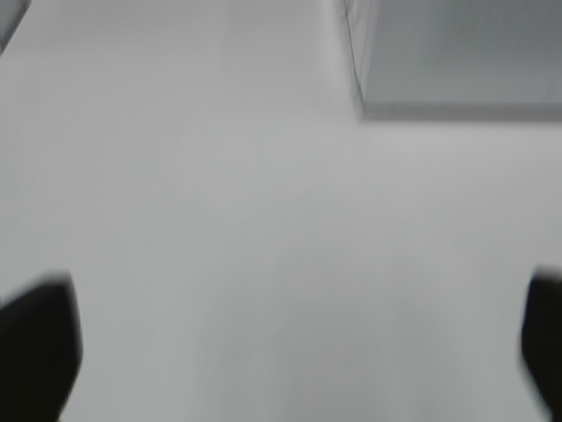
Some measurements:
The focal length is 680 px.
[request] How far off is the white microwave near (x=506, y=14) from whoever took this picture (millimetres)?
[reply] 346
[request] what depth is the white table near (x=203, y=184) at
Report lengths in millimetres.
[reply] 359
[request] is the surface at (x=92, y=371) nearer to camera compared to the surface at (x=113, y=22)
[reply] yep
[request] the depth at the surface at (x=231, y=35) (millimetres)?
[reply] 466
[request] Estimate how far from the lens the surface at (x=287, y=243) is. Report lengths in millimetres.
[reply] 330
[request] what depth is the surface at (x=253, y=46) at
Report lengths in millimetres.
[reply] 457
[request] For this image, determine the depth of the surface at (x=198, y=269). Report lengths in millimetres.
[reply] 317
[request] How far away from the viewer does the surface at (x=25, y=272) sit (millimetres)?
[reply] 315
